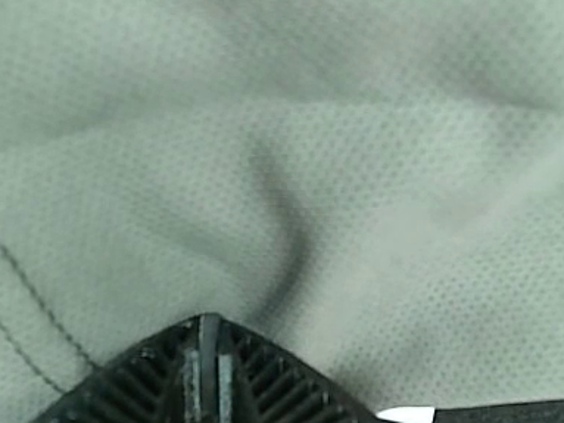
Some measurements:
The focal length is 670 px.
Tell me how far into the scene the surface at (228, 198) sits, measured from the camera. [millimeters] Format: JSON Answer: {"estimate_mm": 141}
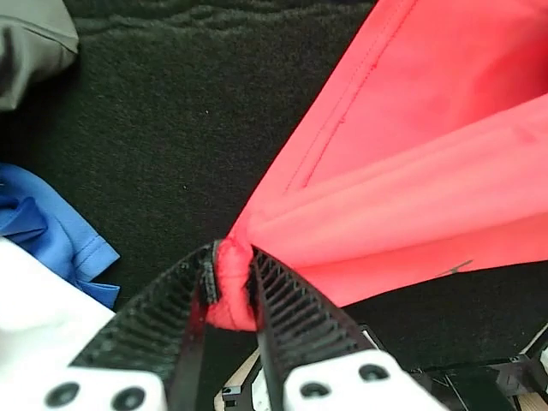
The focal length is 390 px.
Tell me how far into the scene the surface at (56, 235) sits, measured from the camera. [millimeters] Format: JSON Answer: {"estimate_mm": 213}
